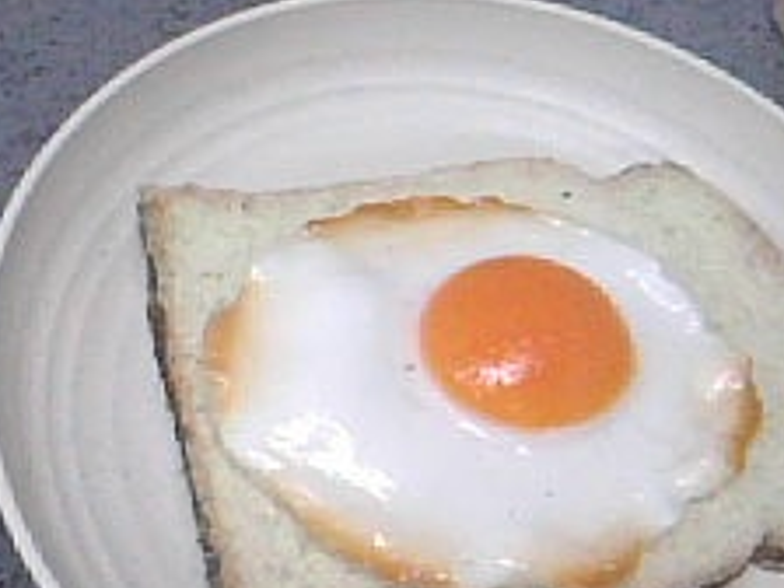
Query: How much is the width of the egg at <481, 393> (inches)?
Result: around 3.5 in
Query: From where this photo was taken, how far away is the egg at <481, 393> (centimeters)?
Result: around 32.4 cm
